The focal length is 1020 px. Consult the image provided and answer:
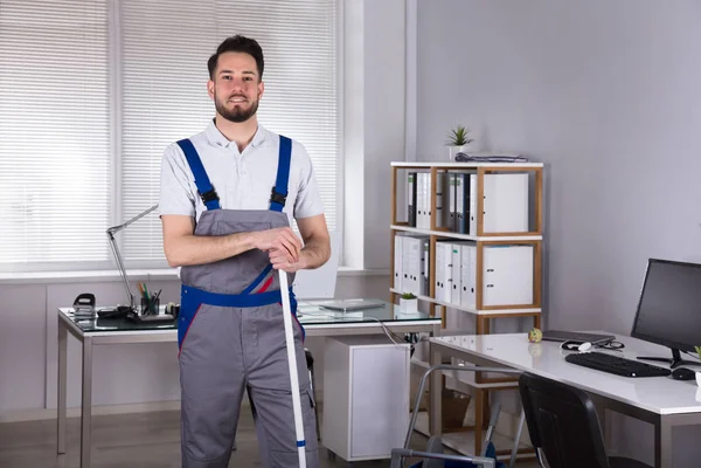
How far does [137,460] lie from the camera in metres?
5.09

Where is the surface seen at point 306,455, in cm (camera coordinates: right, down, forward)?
(-12, 61, 281)

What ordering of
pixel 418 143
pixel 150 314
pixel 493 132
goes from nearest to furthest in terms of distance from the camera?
pixel 150 314
pixel 493 132
pixel 418 143

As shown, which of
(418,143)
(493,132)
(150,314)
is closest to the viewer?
(150,314)

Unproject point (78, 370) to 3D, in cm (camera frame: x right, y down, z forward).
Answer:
(-161, 81, 603)

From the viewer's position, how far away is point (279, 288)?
2838mm

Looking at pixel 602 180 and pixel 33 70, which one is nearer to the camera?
pixel 602 180

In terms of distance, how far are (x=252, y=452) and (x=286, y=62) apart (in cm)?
277

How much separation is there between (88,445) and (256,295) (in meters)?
1.93

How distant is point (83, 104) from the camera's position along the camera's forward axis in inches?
248

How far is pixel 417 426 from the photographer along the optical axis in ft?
18.9

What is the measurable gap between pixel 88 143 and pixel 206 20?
1.10m

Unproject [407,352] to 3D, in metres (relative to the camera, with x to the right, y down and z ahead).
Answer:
(0.27, 0.56, 4.79)

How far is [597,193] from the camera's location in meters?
4.70

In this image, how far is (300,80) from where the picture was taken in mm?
6863

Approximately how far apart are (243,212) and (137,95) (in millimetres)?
3873

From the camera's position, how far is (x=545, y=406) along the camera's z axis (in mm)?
3055

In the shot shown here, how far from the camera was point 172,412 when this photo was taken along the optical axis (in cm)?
617

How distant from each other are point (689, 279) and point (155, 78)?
393 cm

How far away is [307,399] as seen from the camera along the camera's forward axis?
9.29ft

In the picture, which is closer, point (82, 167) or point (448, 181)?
point (448, 181)

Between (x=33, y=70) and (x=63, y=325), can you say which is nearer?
(x=63, y=325)

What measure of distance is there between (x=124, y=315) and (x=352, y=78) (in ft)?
9.37
